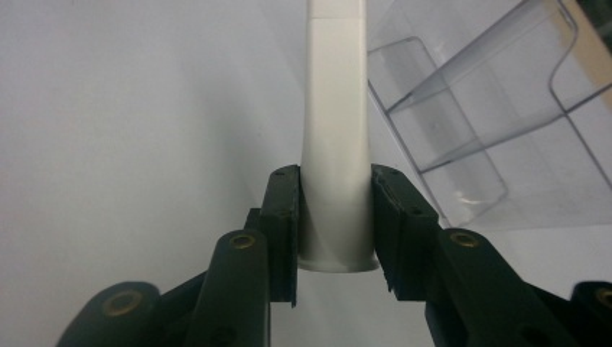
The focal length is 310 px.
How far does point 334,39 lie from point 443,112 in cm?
9.4

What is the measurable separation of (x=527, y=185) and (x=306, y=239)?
4.12 inches

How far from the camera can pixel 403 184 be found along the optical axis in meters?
0.082

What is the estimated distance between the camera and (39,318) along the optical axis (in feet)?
0.397

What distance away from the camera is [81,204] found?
134 millimetres

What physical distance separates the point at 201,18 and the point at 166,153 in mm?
80

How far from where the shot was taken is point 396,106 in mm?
189

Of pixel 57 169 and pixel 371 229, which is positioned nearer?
pixel 371 229

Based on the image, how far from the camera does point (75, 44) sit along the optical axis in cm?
15.1

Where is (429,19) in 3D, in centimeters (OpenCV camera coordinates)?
(8.8, -10.9, 22.3)

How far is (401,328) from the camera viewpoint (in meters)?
0.161

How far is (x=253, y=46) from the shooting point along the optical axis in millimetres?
177

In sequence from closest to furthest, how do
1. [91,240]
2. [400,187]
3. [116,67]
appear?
[400,187] → [91,240] → [116,67]

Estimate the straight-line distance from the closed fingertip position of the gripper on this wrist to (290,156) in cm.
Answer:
5.9

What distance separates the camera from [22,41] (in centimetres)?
14.4

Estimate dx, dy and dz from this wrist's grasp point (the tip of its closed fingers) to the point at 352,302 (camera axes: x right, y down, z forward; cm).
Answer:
(1.5, 5.9, 4.5)

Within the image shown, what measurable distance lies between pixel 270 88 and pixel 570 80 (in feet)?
0.814

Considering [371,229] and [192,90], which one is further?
[192,90]

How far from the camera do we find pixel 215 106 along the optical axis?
0.532 ft

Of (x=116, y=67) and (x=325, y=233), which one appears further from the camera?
(x=116, y=67)

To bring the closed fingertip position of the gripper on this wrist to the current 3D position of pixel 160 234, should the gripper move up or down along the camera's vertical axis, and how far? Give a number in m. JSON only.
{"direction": "down", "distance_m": 0.021}

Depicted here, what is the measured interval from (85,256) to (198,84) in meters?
0.094

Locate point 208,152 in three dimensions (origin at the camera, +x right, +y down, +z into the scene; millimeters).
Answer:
(-48, -10, 155)

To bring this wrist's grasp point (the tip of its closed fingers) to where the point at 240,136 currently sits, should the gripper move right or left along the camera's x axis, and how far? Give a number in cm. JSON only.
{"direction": "left", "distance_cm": 4.2}

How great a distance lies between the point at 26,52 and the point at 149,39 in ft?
0.172

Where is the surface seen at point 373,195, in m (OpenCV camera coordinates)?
(0.018, 0.006, 0.085)

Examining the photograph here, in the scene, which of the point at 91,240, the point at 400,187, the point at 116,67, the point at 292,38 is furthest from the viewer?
the point at 292,38
